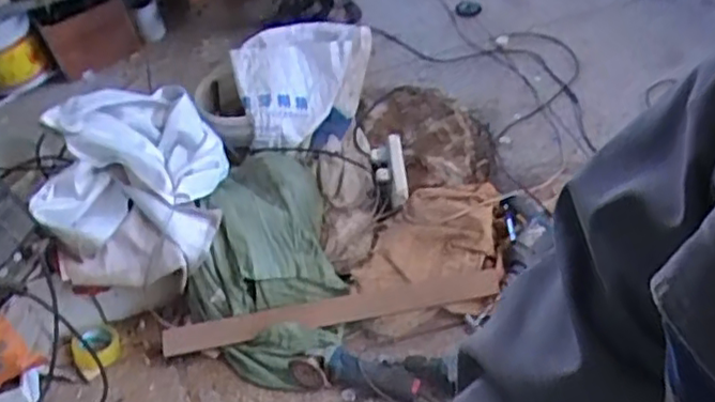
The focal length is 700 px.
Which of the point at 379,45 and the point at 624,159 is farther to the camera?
the point at 379,45

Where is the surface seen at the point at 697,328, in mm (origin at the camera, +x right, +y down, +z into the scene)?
(117, 44, 240)

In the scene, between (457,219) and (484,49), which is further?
(484,49)

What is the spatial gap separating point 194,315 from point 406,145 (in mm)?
703

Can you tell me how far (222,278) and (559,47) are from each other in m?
1.34

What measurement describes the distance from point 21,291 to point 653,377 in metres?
1.43

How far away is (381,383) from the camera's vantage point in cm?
157.3

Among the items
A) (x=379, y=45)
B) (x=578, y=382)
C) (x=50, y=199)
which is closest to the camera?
(x=578, y=382)

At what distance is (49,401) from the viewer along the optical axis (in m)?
1.71

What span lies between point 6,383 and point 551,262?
1.49 metres

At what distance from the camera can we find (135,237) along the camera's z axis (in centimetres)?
160.0

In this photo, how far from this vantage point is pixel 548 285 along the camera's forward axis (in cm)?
39.8

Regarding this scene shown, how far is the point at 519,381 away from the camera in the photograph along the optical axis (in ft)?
1.16

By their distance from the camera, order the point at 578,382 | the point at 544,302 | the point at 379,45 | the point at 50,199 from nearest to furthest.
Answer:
the point at 578,382 → the point at 544,302 → the point at 50,199 → the point at 379,45

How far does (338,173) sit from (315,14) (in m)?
0.62

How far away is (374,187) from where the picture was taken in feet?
6.05

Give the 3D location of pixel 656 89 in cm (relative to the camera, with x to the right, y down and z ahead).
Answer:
(94.8, -35.4, 222.0)

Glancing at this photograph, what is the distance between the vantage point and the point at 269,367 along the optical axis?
1652 millimetres

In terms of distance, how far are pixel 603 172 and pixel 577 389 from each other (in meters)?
0.11

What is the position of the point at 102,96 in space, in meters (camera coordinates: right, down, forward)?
(-0.571, -0.234, 1.568)

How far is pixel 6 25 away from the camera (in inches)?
94.59

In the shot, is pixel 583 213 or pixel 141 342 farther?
pixel 141 342

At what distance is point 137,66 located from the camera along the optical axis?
2.71 metres
